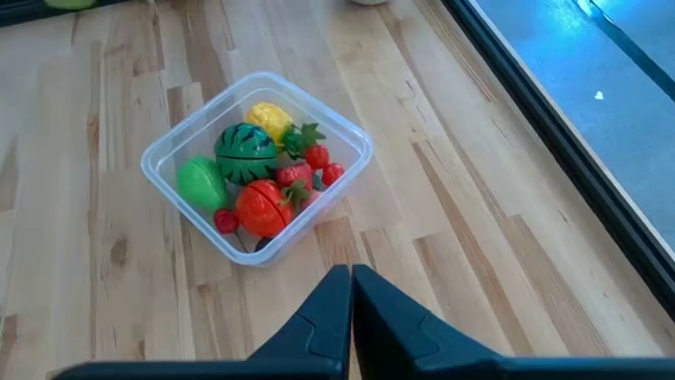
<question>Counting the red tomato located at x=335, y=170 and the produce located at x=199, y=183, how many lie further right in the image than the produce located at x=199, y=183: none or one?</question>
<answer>one</answer>
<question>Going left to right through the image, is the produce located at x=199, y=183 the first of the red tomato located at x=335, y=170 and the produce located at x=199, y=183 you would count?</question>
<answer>yes</answer>
